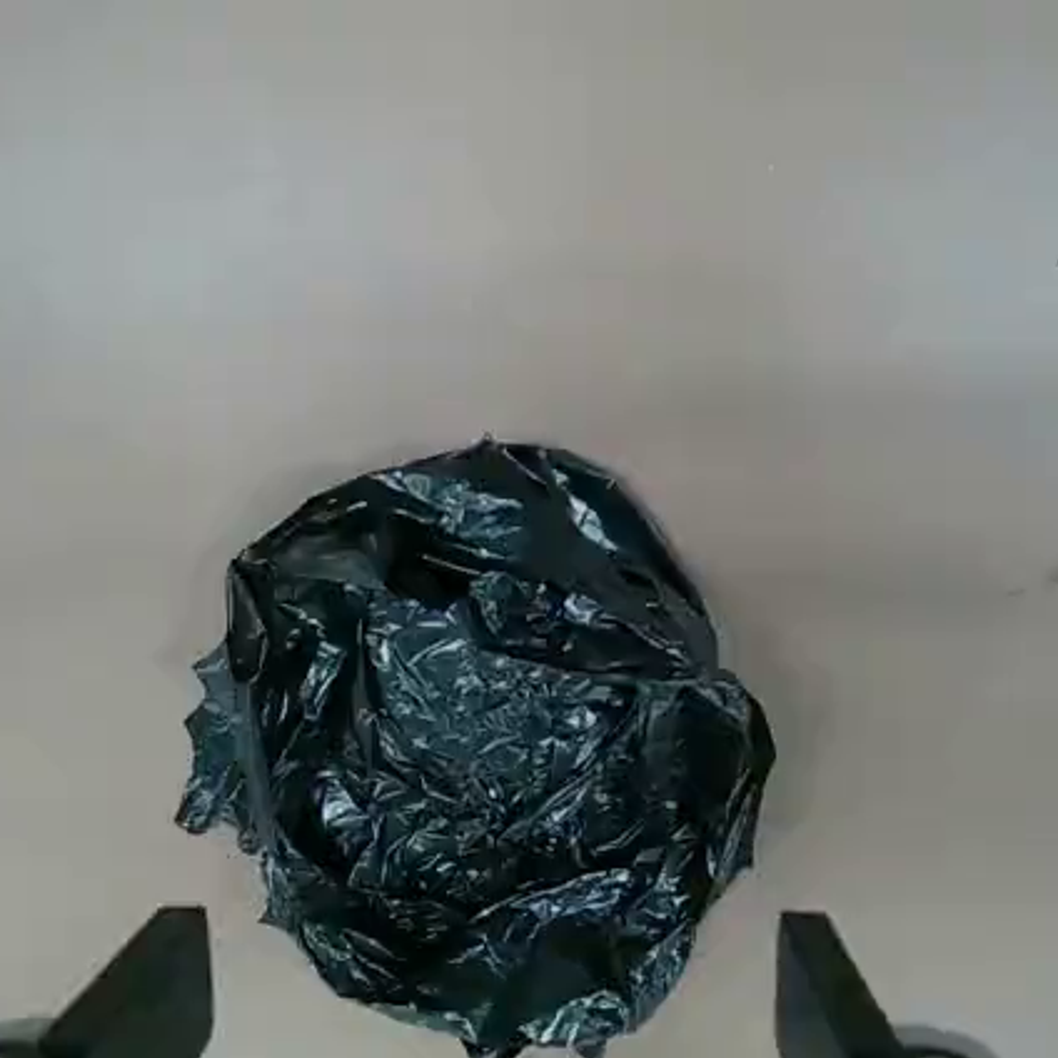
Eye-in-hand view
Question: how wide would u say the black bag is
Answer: 14.1 in

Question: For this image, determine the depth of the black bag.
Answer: 23.9 in

